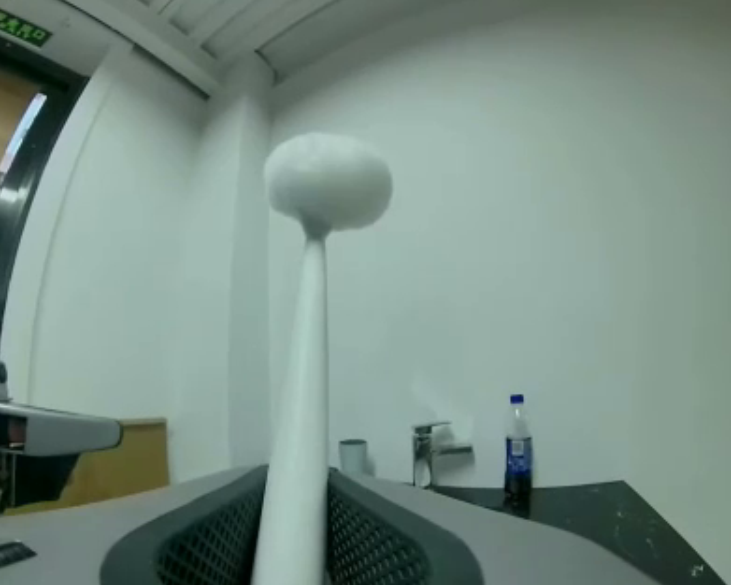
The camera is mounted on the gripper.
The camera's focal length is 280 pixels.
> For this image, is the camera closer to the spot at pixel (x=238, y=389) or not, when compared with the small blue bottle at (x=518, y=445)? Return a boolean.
False
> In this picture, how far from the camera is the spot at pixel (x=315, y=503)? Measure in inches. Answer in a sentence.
Along the camera's viewing axis, the spot at pixel (x=315, y=503) is 3 in out.
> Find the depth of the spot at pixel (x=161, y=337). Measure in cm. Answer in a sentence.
The distance between the lens and the spot at pixel (x=161, y=337) is 90 cm.
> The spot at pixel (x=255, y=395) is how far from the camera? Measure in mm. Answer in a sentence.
From where the picture was taken, the spot at pixel (x=255, y=395) is about 895 mm away.
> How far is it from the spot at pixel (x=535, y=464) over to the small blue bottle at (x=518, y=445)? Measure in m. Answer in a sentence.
Measured in 3D, the distance from the spot at pixel (x=535, y=464) to the small blue bottle at (x=518, y=445) is 0.14 m.
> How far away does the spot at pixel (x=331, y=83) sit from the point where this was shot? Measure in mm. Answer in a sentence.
Relative to the camera, the spot at pixel (x=331, y=83) sits at a depth of 1270 mm.
